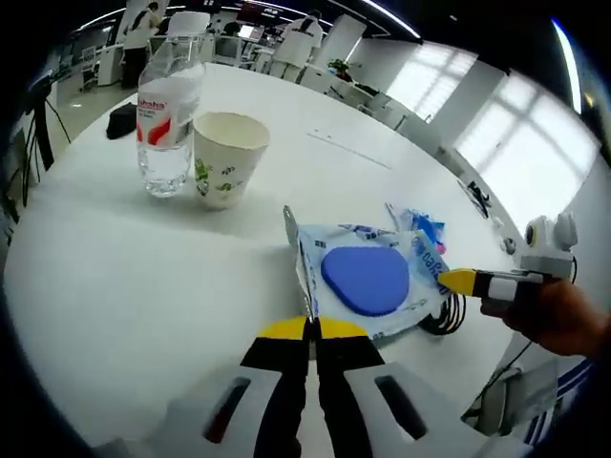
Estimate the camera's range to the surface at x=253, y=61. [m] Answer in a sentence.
Along the camera's viewing axis, the surface at x=253, y=61 is 1.871 m out.

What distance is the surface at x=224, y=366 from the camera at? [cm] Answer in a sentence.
The distance from the camera to the surface at x=224, y=366 is 11.0 cm.

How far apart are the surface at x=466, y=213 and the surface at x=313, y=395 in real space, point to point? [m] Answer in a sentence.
The distance of the surface at x=466, y=213 from the surface at x=313, y=395 is about 0.934 m.

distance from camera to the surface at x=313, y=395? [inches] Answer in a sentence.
Measured from the camera, the surface at x=313, y=395 is 4.7 in away.

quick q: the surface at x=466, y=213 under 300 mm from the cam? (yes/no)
No

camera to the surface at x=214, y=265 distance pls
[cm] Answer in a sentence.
Measured from the camera, the surface at x=214, y=265 is 15.6 cm away.

